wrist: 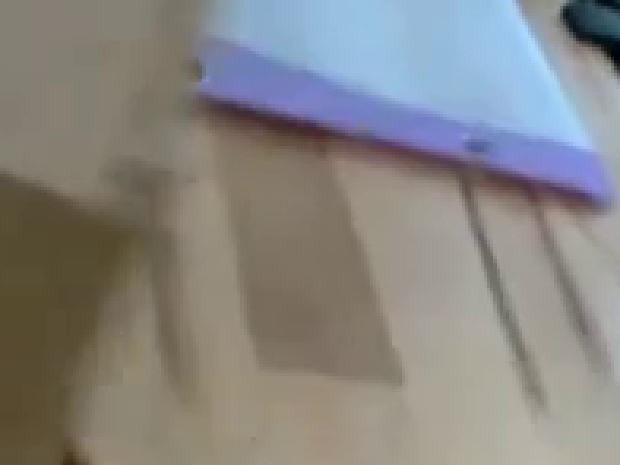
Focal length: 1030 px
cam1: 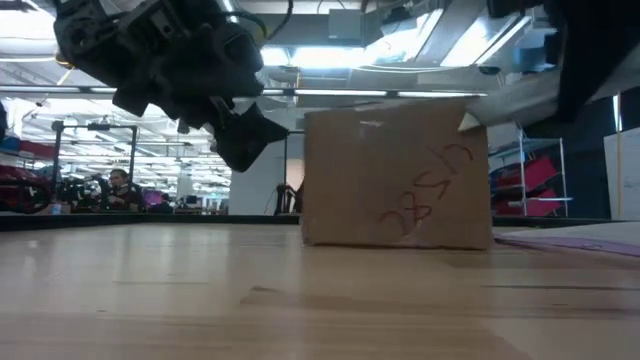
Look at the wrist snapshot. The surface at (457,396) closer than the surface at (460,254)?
yes
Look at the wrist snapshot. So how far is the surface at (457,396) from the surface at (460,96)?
15.6 centimetres
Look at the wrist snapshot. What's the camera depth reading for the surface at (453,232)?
35.5 centimetres
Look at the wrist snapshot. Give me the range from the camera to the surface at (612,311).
36.2 centimetres
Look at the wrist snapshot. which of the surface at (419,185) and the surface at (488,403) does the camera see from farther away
the surface at (419,185)
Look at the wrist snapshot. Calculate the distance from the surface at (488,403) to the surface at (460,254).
6.5 centimetres
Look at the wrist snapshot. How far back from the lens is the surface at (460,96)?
41.1 centimetres
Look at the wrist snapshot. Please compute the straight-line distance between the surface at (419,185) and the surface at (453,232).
2.3 centimetres
